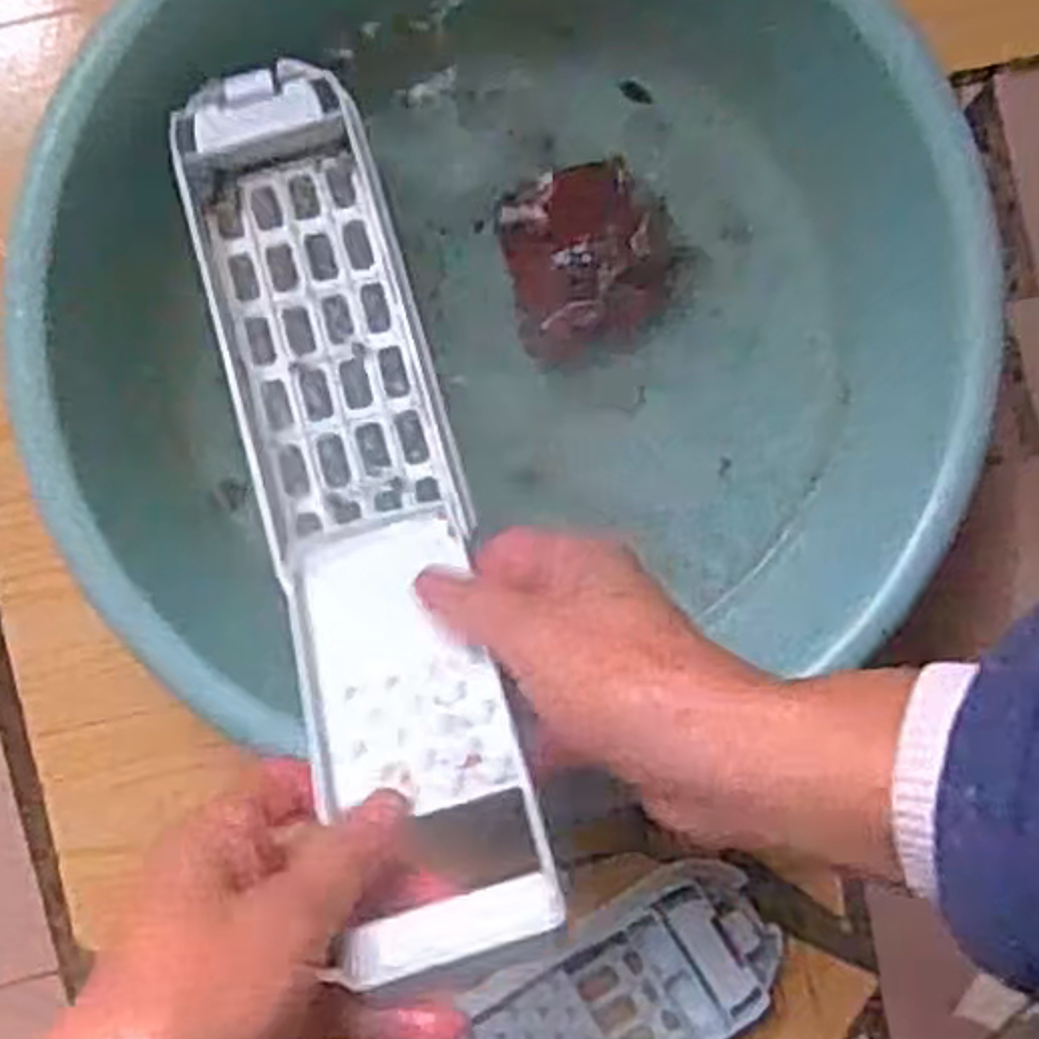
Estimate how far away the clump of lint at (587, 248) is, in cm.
52.7
